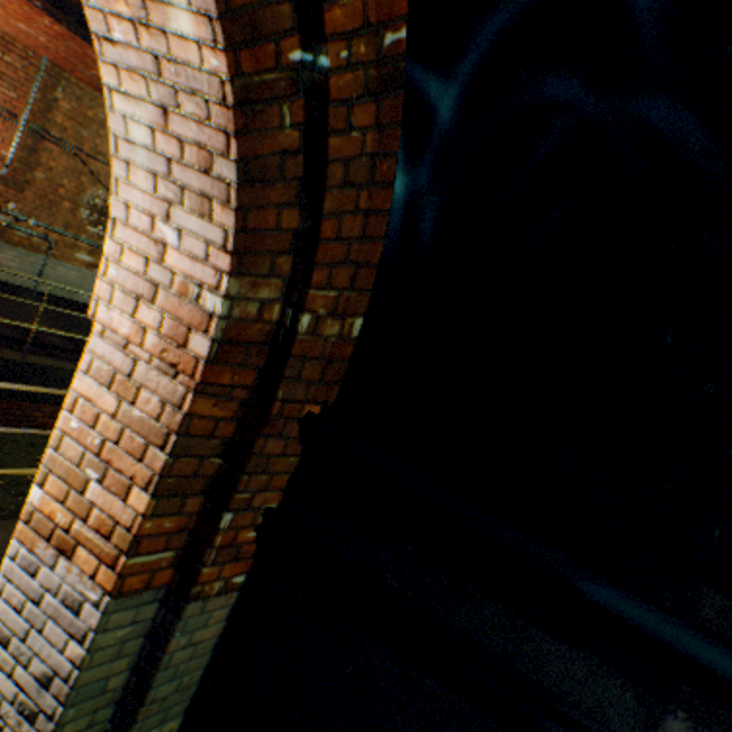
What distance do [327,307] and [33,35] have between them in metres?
10.5

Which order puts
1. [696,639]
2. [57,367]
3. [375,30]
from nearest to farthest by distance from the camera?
[696,639], [375,30], [57,367]

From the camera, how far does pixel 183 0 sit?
2106mm

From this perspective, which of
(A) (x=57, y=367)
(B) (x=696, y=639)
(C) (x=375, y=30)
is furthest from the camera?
(A) (x=57, y=367)

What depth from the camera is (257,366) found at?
8.95 feet

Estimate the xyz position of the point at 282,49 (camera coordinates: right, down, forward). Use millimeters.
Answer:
(-249, -1008, 2225)

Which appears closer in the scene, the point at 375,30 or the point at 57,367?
the point at 375,30

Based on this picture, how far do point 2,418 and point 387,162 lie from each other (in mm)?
10188

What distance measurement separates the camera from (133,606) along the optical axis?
9.10 feet

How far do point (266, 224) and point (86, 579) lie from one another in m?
1.68

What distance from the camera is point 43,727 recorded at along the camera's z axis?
2.74m

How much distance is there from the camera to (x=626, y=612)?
2115 mm

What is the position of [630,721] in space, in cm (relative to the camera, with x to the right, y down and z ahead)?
(104, 141, 219)

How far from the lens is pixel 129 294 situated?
9.07ft

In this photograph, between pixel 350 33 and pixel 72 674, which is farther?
pixel 72 674

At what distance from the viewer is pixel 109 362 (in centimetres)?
284

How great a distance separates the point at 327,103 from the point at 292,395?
3.76 feet

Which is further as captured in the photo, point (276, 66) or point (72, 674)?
point (72, 674)

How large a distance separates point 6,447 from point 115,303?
9.67 meters

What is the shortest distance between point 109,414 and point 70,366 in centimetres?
953

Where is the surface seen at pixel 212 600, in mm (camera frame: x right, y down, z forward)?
(-716, 1137, 2955)

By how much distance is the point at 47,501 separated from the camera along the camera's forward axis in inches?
115

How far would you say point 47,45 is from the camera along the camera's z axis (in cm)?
1108
